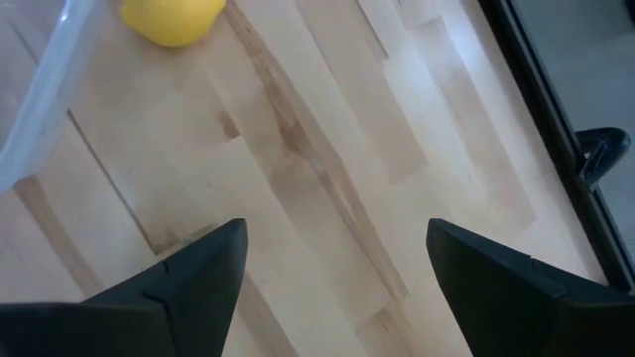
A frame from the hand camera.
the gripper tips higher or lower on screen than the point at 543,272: Higher.
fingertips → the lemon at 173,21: 171 mm.
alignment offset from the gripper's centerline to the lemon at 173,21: 97 mm to the left, 76 mm up.
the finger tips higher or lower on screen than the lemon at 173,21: Lower.
